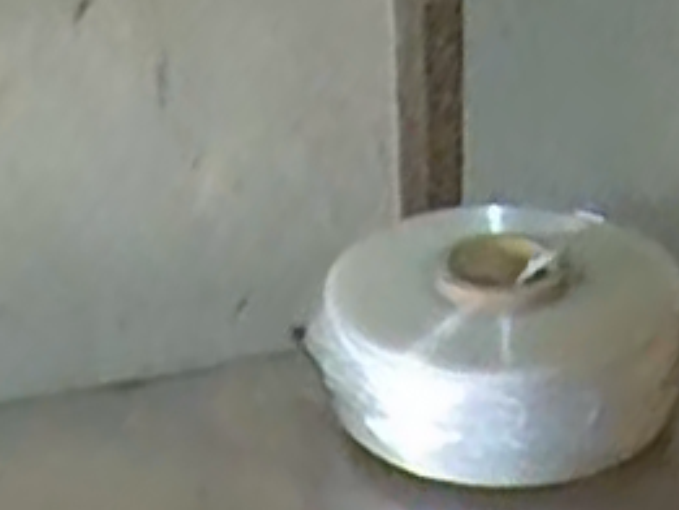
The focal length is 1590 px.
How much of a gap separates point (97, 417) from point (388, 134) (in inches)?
12.37

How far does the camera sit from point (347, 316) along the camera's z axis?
3.517 ft

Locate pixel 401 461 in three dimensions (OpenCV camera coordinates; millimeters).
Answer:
(42, 139, 1071)

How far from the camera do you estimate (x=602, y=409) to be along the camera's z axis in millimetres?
1036

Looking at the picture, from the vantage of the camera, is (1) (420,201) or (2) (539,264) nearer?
(2) (539,264)

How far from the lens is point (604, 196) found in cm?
152.6

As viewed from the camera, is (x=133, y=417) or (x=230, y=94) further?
(x=230, y=94)

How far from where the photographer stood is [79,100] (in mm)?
1201

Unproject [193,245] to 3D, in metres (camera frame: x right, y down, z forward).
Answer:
(-0.117, -0.007, 1.270)

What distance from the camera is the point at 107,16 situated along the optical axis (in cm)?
117.1

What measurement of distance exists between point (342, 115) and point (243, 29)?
0.103 meters

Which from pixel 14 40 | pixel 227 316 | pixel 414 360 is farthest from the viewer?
pixel 227 316

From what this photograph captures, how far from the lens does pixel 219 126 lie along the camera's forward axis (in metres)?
1.236

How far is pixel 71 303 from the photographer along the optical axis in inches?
49.23

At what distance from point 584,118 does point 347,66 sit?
32.8cm

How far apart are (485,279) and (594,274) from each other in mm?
80

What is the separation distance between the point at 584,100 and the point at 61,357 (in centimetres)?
52.4

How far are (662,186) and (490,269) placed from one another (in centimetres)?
42.2

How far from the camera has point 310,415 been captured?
3.781 feet

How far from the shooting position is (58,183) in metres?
1.217

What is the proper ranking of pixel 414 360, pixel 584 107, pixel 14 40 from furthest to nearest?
pixel 584 107 > pixel 14 40 > pixel 414 360

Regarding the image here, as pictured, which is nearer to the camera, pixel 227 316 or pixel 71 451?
pixel 71 451

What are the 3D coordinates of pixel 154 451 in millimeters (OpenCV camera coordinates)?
(-129, 137, 1105)
